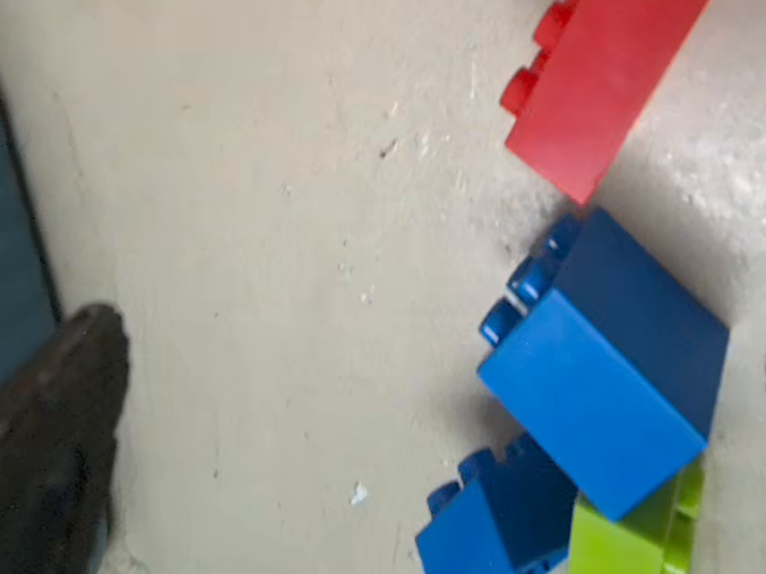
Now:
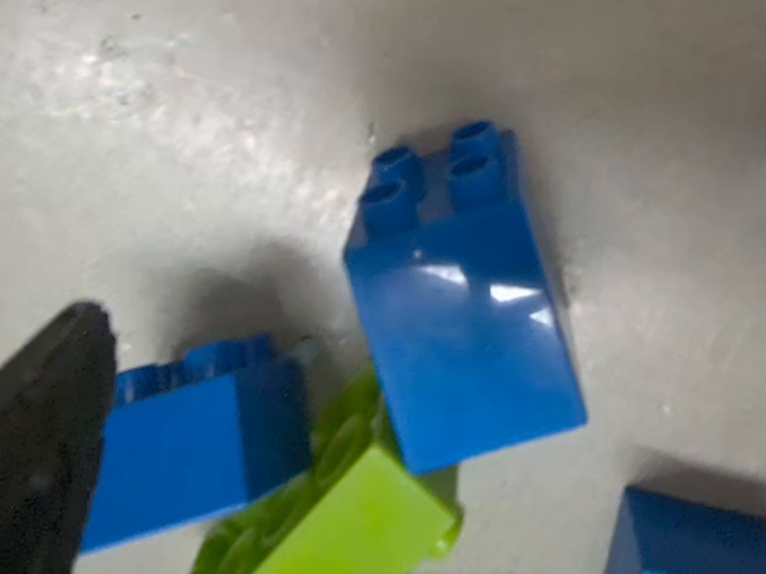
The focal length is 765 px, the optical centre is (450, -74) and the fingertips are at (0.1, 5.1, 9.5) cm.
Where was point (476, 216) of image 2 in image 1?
[538, 313]
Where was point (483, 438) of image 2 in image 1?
[644, 477]
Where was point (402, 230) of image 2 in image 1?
[506, 335]
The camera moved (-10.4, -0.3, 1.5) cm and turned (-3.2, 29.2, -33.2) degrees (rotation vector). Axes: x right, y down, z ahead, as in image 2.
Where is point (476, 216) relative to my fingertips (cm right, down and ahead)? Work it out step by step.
Same point in image 1: (538, 313)
Lens distortion: small
With the camera's turn undone = (538, 313) rotated by (3.2, -29.2, 33.2) degrees = (-99, 179)
Disparity in x = -99 - 476 = -575 px
Pixels from centre = -99 - 450 = -549 px
Depth = (focal length * move right - pixels from centre * move ahead) / disparity = (765 * (-10.4) - (-549) * 1.5) / (-575) = (-7956 - (-823.5)) / (-575) = -7132.5 / (-575) = 12.4 cm
Right of the camera: about 0.4 cm
Down from the camera: about 4.4 cm
From the fingertips = (right, down, depth) - fingertips = (0.4, 4.4, 12.4) - (0.1, 5.1, 9.5) = (0.3, -0.7, 2.9) cm
Between the fingers? no
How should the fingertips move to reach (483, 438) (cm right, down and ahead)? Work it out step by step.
Same point in image 1: (644, 477)
Lens distortion: small
With the camera's turn undone = (644, 477) rotated by (3.2, -29.2, 33.2) degrees = (-84, 372)
Disparity in x = -84 - 483 = -567 px
Pixels from centre = -84 - 450 = -534 px
Depth = (focal length * move right - pixels from centre * move ahead) / disparity = (765 * (-10.4) - (-534) * 1.5) / (-567) = (-7956 - (-801)) / (-567) = -7155 / (-567) = 12.6 cm
Right of the camera: about 0.6 cm
Down from the camera: about 7.9 cm
From the fingertips = (right, down, depth) - fingertips = (0.6, 7.9, 12.6) - (0.1, 5.1, 9.5) = (0.5, 2.8, 3.1) cm
Between the fingers? no
